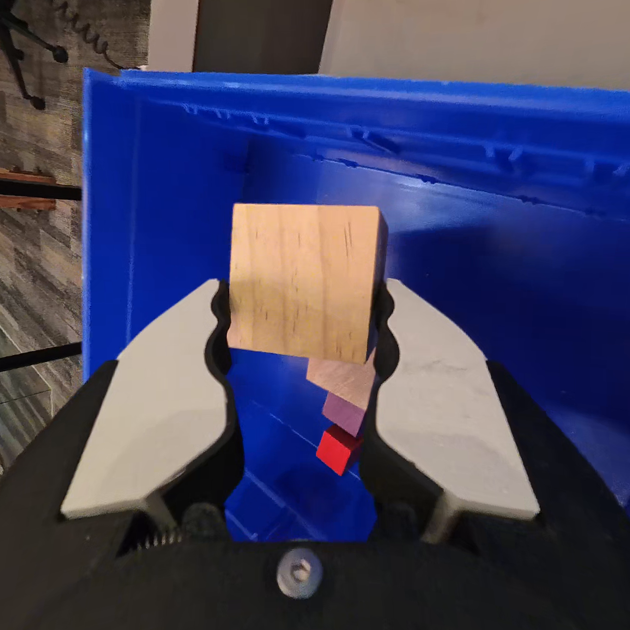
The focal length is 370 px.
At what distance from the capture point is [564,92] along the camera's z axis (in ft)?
0.239

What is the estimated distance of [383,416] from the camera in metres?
0.076

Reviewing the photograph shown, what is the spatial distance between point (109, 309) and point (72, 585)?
8.07 inches

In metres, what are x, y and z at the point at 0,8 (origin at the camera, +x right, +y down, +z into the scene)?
(-1.519, -1.474, 1.750)

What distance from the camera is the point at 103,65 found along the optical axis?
161.5 cm

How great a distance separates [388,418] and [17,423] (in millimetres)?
4405

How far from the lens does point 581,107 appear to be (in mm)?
71

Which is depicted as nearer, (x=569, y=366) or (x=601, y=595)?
(x=601, y=595)

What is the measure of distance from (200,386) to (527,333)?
15.4cm

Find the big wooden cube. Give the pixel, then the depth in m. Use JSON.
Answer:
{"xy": [303, 278], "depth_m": 0.125}

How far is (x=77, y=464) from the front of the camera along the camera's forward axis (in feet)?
0.213

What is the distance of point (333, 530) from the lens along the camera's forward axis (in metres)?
0.206

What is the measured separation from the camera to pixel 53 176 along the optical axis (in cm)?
210.4

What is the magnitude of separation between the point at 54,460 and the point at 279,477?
18.2 centimetres

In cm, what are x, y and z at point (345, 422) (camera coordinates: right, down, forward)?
(1.7, 6.1, 20.9)

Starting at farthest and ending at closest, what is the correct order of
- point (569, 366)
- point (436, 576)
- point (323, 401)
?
1. point (323, 401)
2. point (569, 366)
3. point (436, 576)

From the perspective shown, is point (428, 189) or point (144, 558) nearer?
point (144, 558)

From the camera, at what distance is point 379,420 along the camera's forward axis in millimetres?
75
